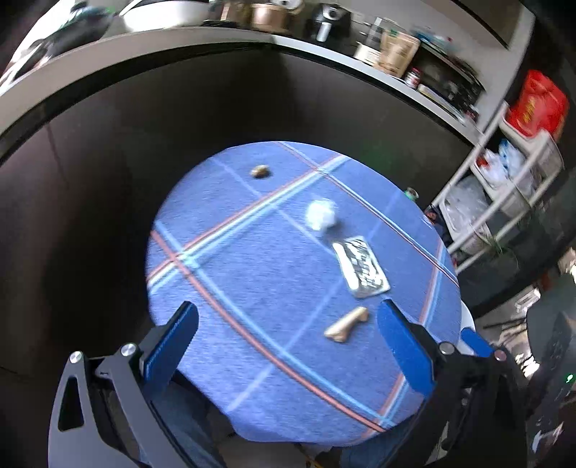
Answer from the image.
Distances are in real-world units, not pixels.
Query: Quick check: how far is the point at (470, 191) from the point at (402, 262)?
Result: 906 millimeters
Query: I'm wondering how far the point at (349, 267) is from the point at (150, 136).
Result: 494 millimeters
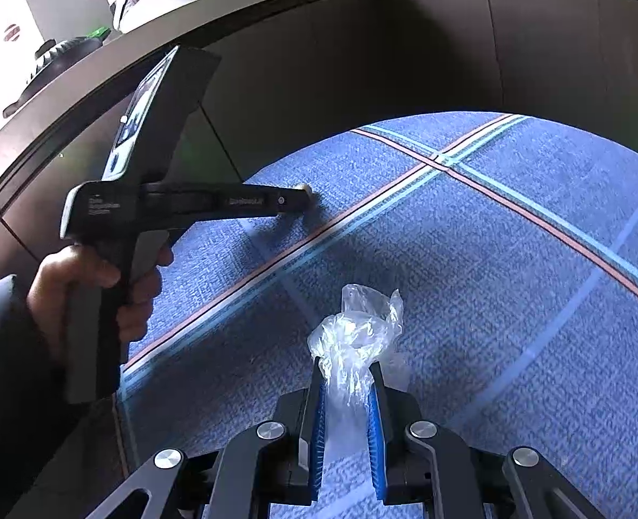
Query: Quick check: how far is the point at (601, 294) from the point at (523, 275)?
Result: 52 millimeters
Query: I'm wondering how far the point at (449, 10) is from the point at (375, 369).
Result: 985 millimeters
